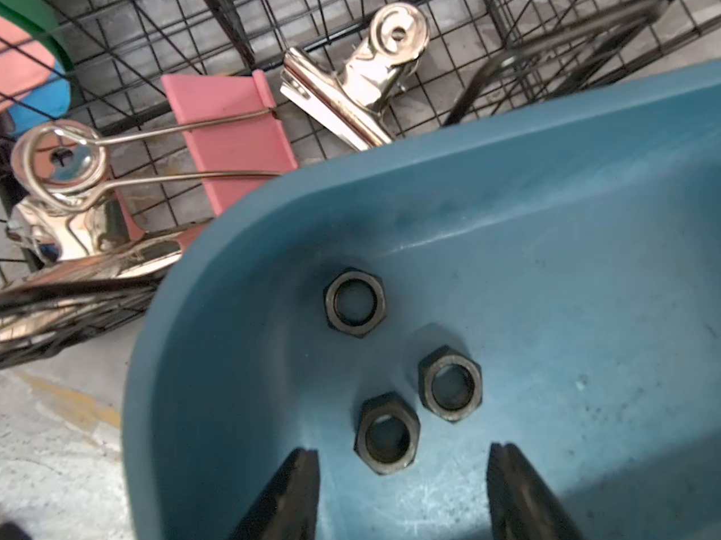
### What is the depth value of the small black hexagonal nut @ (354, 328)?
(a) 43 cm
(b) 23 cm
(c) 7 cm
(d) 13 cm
d

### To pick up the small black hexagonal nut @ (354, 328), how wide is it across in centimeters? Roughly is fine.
2 cm.

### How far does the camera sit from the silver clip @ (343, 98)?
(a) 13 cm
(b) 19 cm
a

